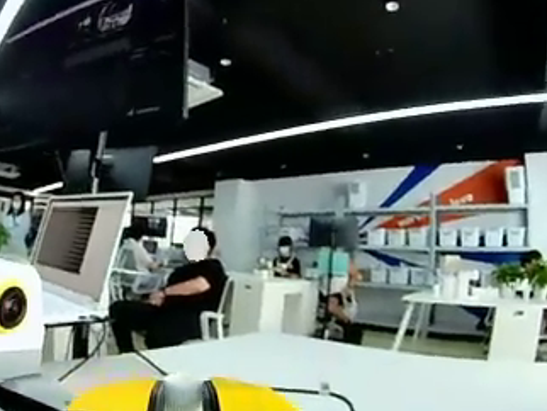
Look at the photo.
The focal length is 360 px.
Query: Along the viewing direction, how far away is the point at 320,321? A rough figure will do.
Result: roughly 4.2 m
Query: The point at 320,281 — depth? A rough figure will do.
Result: roughly 4.3 m
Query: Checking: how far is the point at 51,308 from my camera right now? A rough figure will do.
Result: roughly 0.6 m
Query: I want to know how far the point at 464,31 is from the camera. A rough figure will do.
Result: roughly 2.6 m
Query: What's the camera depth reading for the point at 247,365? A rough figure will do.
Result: roughly 0.8 m
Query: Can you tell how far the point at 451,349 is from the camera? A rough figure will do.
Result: roughly 3.7 m
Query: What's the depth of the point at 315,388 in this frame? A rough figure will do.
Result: roughly 0.6 m
